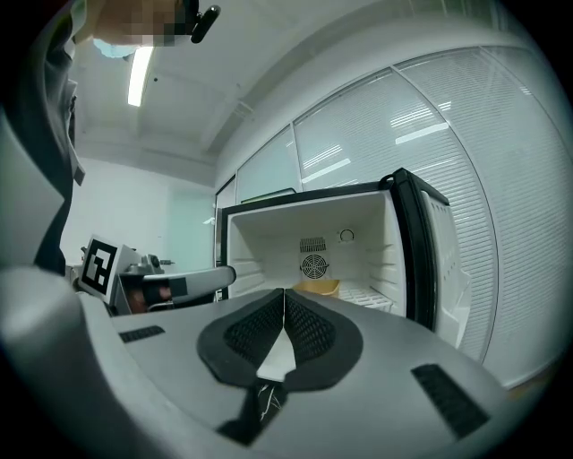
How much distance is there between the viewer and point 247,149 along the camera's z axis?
1772 mm

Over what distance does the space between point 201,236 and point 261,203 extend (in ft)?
7.752

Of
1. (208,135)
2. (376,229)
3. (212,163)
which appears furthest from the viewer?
(212,163)

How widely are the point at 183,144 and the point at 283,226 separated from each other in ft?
10.900

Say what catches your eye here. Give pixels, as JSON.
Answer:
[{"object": "container", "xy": [318, 288]}]

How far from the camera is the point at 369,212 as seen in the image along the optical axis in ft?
1.018

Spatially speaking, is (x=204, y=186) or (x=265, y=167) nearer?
(x=265, y=167)

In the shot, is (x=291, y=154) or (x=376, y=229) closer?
(x=376, y=229)

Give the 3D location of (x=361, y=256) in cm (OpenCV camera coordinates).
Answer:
(24.4, 10.3, 40.7)

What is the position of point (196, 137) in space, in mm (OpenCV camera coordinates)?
(-1952, -1893, 2275)

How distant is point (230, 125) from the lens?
2.149 metres

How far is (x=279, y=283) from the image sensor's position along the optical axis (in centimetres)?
46.0

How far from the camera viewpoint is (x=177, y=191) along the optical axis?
199.9 cm

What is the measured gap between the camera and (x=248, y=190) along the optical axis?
1.604m

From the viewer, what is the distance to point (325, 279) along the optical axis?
419 millimetres

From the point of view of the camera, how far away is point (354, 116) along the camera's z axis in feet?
2.589

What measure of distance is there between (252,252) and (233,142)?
264.6 centimetres

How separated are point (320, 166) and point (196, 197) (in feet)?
7.687
